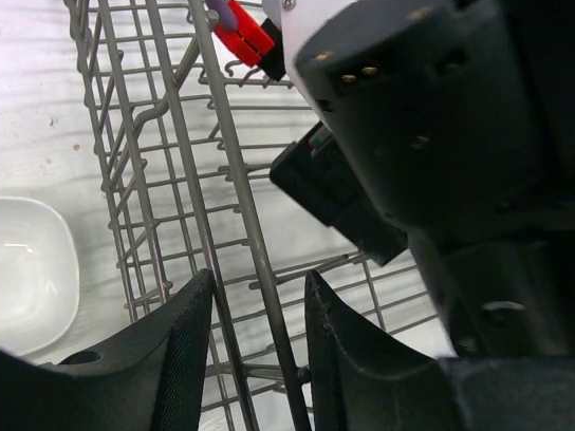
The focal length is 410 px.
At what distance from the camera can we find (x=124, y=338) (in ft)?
0.284

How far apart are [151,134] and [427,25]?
320 millimetres

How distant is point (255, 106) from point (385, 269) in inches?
8.52

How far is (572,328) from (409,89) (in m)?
0.081

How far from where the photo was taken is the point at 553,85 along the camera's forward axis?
77 millimetres

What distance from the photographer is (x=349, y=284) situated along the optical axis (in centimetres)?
41.1

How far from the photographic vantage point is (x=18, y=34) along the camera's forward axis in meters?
0.337

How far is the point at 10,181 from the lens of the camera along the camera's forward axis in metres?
0.302

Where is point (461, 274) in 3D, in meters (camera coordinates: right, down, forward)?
(0.045, 0.015, 0.107)

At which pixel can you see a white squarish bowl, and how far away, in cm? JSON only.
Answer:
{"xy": [3, 277], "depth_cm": 27.5}

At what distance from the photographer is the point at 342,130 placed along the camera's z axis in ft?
0.316

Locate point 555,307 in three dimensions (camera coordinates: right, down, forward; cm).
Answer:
(7.0, 2.4, 10.7)

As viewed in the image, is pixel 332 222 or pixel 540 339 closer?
pixel 540 339

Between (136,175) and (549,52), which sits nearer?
(549,52)

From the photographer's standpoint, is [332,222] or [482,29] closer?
[482,29]

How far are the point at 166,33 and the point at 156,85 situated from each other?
60 millimetres

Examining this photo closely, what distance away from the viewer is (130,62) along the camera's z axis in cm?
37.3

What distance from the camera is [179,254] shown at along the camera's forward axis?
1.106ft
